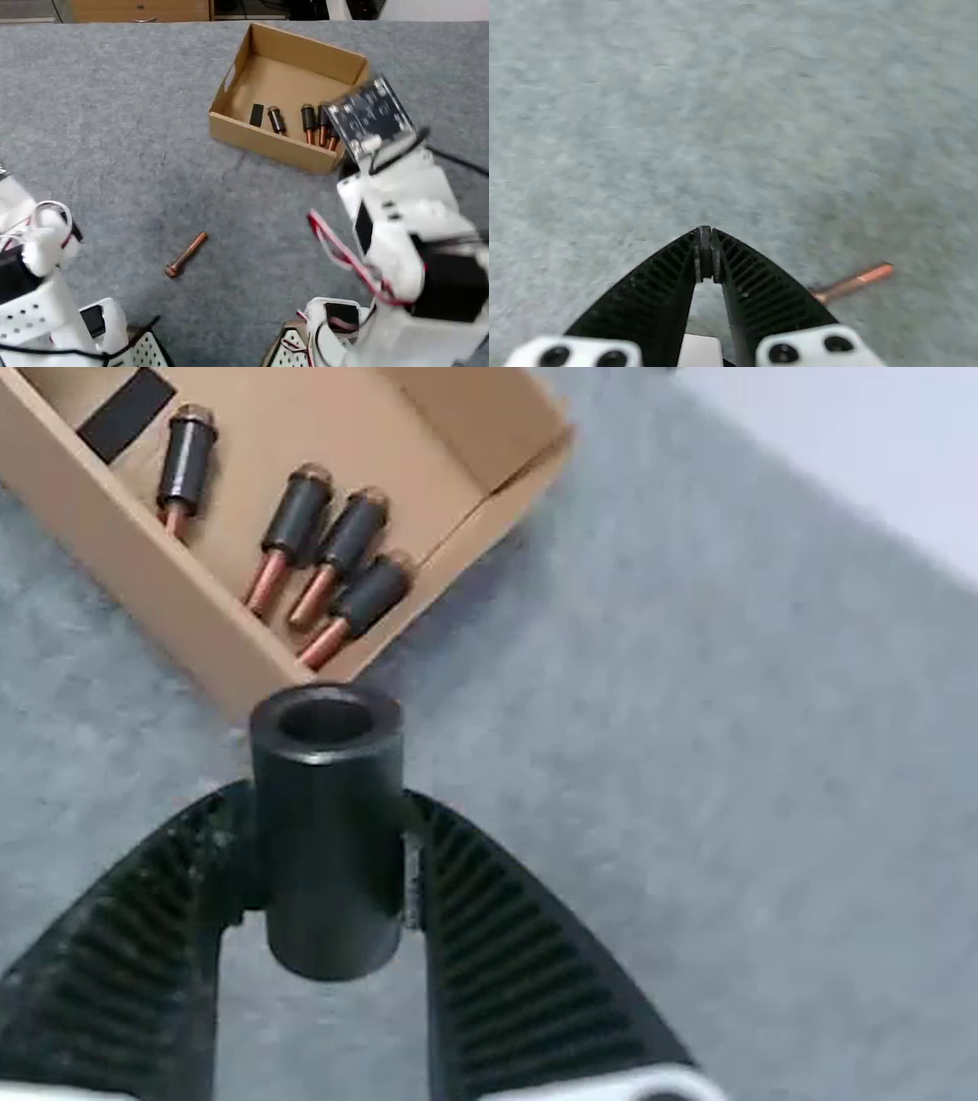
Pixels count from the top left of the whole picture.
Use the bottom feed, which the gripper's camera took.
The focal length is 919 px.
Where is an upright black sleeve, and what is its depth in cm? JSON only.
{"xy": [334, 824], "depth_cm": 11.9}
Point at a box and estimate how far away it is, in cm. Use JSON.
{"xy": [17, 439], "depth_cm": 31.1}
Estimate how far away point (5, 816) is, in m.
0.326
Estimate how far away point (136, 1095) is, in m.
0.082
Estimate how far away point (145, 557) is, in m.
0.312
